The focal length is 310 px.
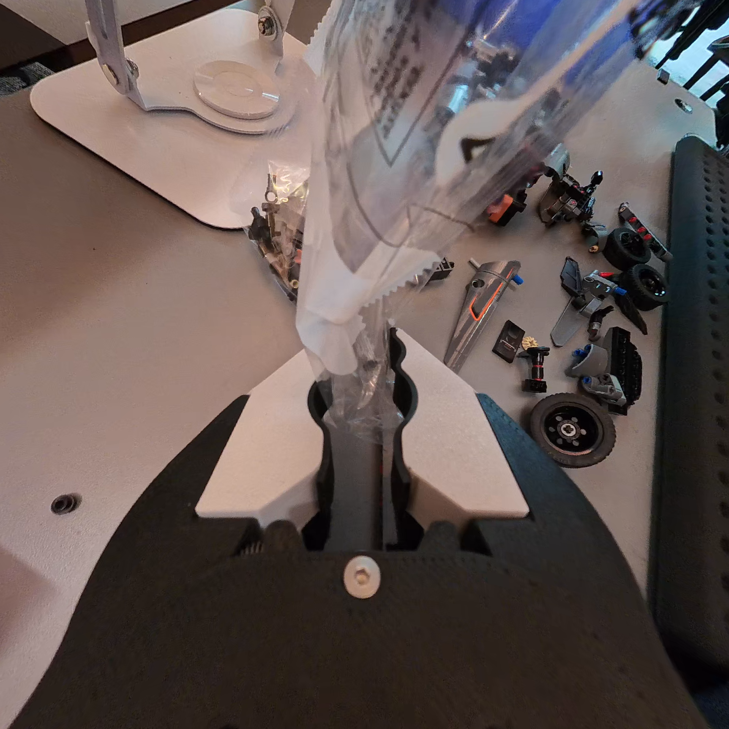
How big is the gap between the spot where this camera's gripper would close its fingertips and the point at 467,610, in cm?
11.9

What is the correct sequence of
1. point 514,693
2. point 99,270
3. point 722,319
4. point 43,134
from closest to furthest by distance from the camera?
point 514,693, point 99,270, point 43,134, point 722,319

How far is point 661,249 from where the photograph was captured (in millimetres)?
268

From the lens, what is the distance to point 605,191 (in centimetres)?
34.3

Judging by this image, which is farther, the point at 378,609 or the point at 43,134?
the point at 43,134

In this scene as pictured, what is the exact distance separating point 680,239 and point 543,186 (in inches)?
6.31

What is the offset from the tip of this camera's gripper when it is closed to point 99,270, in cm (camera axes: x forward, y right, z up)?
(1.9, -14.8, 3.7)

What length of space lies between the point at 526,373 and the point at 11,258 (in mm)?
315

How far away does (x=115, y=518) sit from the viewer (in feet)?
0.440

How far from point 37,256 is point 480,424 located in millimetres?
236

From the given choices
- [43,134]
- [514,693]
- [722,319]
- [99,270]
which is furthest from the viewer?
[722,319]

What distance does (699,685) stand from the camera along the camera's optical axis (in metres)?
0.162

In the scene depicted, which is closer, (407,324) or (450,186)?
(450,186)

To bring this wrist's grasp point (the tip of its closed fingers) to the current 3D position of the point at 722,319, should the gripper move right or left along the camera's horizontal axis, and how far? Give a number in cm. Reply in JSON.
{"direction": "right", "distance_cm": 31.7}

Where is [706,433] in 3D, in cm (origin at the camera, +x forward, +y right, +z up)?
(21.6, 24.2, -4.9)

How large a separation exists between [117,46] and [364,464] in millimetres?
276

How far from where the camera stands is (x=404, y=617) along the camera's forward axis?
0.045m

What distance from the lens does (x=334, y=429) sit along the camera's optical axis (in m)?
0.172

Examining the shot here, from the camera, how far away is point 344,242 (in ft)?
0.199

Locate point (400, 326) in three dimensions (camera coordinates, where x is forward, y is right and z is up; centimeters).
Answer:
(21.0, 2.5, 2.6)

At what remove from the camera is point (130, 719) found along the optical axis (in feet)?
0.120

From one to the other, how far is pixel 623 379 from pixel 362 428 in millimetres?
200

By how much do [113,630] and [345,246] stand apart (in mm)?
74

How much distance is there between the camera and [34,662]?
0.372 ft

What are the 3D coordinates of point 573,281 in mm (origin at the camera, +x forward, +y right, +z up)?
(266, 182, 72)

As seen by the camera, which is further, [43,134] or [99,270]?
[43,134]

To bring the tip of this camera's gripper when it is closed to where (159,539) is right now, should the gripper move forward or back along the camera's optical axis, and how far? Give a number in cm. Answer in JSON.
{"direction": "back", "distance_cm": 9.4}
